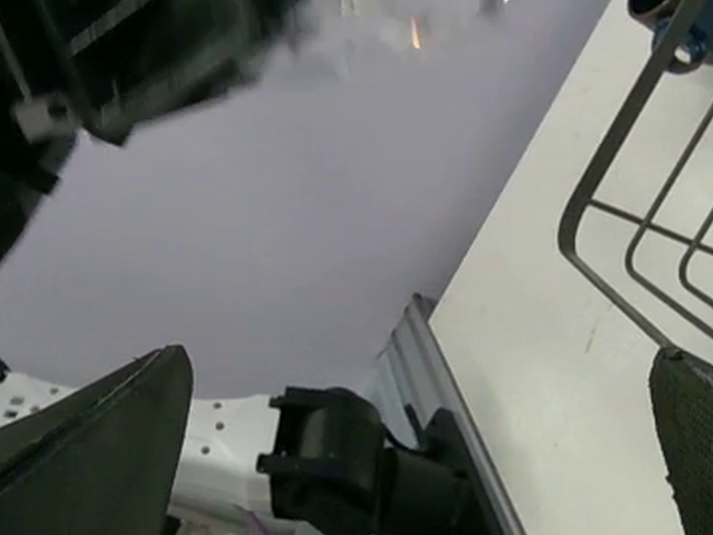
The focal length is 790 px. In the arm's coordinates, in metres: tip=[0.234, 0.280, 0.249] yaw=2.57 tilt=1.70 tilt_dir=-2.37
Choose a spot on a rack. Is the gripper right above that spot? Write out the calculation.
Rack: at (708, 270)
Going straight down, the gripper lands: right of the picture
Offset right in the picture ≈ -0.057 m
Offset up in the picture ≈ 0.246 m
Picture right, in the arm's axes = (cos(yaw), sin(yaw)) = (cos(2.57), sin(2.57)) = (-0.841, 0.541)
Picture up, in the arm's axes = (-sin(yaw), cos(yaw)) = (-0.541, -0.841)
Move = offset right × picture right + offset up × picture up = -0.057 × (-0.841, 0.541) + 0.246 × (-0.541, -0.841) = (-0.085, -0.238) m
New position = tip + move = (0.234, 0.280) + (-0.085, -0.238) = (0.149, 0.042) m
Length of the move = √((-0.085)² + (-0.238)²) = 0.253 m
Lined up (within 0.02 m)? 0.253 ≥ 0.02, so no
